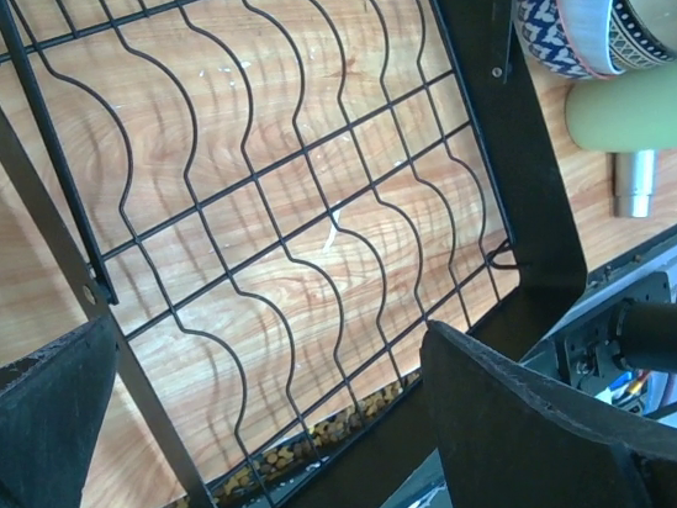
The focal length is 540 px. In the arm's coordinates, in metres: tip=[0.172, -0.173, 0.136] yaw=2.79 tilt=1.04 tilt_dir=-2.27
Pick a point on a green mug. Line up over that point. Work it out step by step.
Green mug: at (668, 107)
Going straight down, the gripper lands at: (132, 313)
Gap right in the image ≈ 0.366 m
Gap up in the image ≈ 0.152 m
Image right, in the arm's axes = (cos(yaw), sin(yaw)) = (cos(2.79), sin(2.79)) = (-0.939, 0.344)
Image up, in the arm's axes = (-sin(yaw), cos(yaw)) = (-0.344, -0.939)
Move = gap right · image right + gap up · image up = 0.366 · (-0.939, 0.344) + 0.152 · (-0.344, -0.939) = (-0.396, -0.017) m
New position = tip + move = (0.172, -0.173) + (-0.396, -0.017) = (-0.224, -0.190) m
Length of the move = √((-0.396)² + (-0.017)²) = 0.396 m
Lined up before moving (within 0.02 m)? 0.396 ≥ 0.02, so no
